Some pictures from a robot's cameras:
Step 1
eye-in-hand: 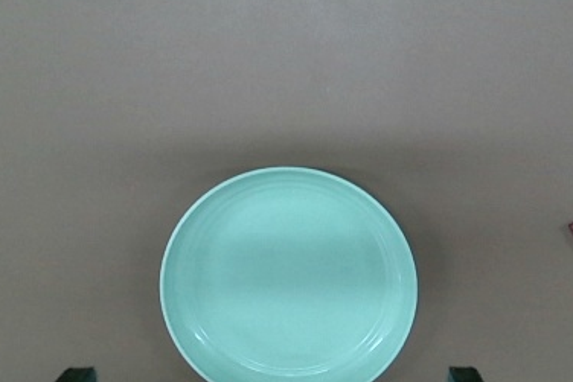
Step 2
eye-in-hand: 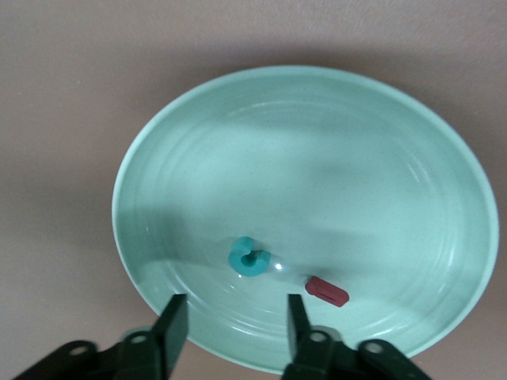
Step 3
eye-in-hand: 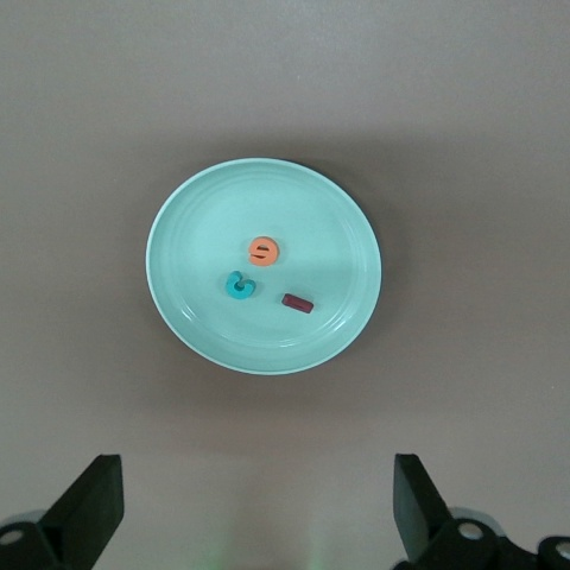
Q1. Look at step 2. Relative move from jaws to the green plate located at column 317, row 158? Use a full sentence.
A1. Expressed in the hand's own frame, the displacement to the green plate located at column 317, row 158 is 4.2 cm right, 8.0 cm up and 0.2 cm forward.

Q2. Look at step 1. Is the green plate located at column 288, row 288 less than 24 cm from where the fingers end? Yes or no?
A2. no

